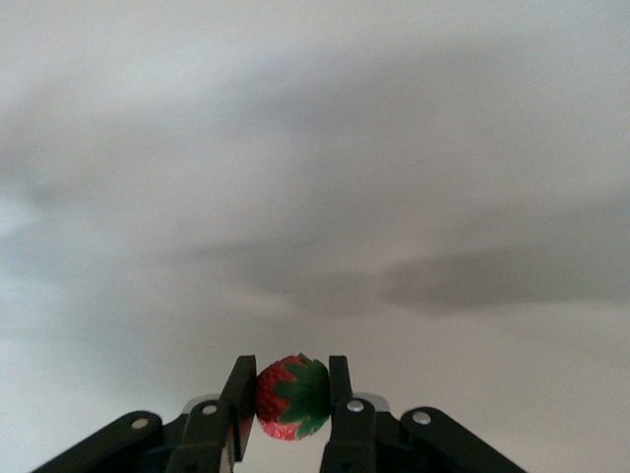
Kindly provide the distance between the point at 562,146 and the point at 467,199.
A) 21 mm
B) 42 mm
B
distance camera the point at 558,262
A) 343 mm
B) 681 mm
C) 172 mm
C
Which is closer: the point at 467,199, the point at 268,170?
A) the point at 467,199
B) the point at 268,170
A
Which has the larger depth value, the point at 562,146 or the point at 84,374?
A) the point at 562,146
B) the point at 84,374
B
